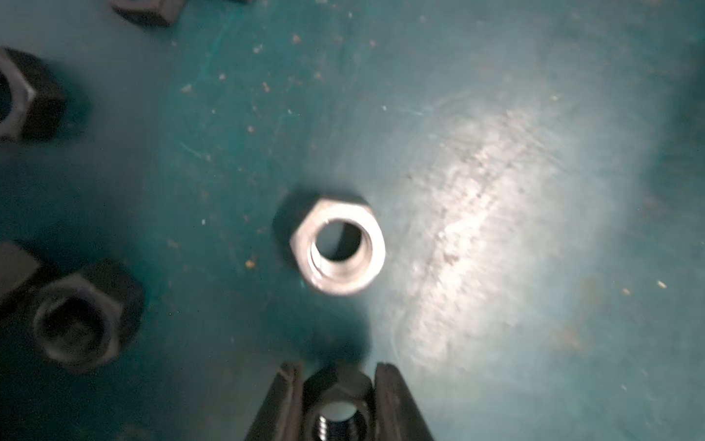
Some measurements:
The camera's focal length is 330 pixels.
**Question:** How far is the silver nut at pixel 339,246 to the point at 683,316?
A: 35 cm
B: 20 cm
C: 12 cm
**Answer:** C

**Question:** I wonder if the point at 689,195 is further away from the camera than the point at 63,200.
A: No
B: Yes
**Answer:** B

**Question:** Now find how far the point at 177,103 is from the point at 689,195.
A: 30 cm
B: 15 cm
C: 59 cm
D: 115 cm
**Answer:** B

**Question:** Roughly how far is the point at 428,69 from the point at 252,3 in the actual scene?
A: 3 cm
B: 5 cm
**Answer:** B

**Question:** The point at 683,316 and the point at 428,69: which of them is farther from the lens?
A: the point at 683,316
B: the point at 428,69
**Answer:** A

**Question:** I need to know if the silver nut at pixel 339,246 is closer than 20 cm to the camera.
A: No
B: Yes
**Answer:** B

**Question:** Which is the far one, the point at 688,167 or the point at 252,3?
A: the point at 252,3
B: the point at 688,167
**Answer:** B

